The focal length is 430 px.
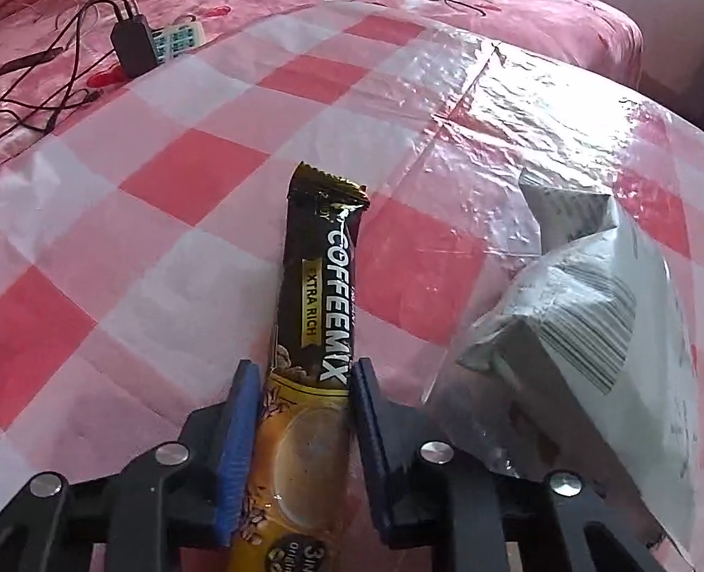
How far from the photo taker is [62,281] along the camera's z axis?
5.75 inches

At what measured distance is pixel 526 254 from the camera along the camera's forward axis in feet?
0.56

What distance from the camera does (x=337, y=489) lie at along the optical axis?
103 millimetres

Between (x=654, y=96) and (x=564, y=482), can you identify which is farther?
(x=654, y=96)

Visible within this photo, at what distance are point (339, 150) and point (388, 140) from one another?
28 mm

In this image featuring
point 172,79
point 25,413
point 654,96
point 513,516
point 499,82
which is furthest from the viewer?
point 654,96

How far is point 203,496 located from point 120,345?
0.08 m

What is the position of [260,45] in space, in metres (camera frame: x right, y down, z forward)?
(-0.065, -0.178, 0.275)

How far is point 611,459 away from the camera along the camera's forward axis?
7.4cm

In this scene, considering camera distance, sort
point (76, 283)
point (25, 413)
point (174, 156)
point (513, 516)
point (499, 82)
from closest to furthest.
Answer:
point (513, 516) → point (25, 413) → point (76, 283) → point (174, 156) → point (499, 82)

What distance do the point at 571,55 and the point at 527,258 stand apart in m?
0.68

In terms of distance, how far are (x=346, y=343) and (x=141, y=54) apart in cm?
45.2

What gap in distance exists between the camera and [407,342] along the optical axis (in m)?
0.14

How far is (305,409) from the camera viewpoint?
0.11 meters

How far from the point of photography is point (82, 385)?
12.2cm

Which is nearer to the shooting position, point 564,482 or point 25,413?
point 564,482

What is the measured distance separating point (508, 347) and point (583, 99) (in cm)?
27.9

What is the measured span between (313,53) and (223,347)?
23.2 centimetres

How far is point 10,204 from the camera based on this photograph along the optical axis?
0.16m

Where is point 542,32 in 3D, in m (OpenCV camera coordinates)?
(0.358, -0.449, 0.613)

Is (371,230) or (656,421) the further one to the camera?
(371,230)

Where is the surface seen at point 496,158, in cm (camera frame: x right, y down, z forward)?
(7.7, -6.6, 20.8)

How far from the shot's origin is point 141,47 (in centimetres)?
38.3
